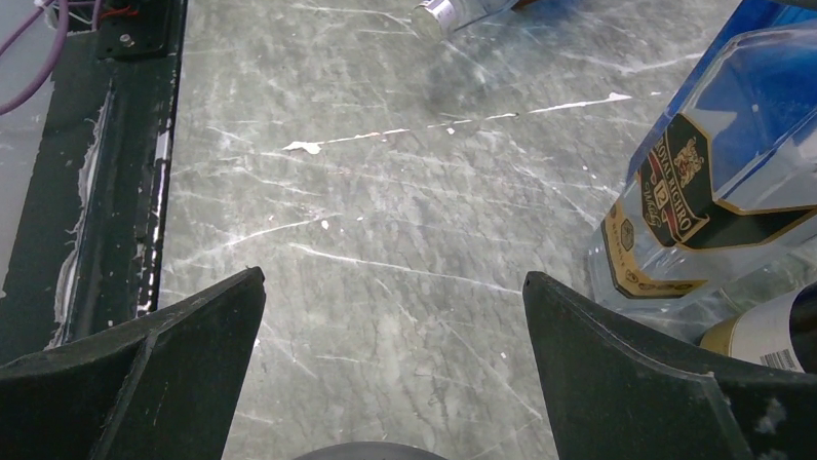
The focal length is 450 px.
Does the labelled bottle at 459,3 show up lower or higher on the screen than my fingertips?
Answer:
higher
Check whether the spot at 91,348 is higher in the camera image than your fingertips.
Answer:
no
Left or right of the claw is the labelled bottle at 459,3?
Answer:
right
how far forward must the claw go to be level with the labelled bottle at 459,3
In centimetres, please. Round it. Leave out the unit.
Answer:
29
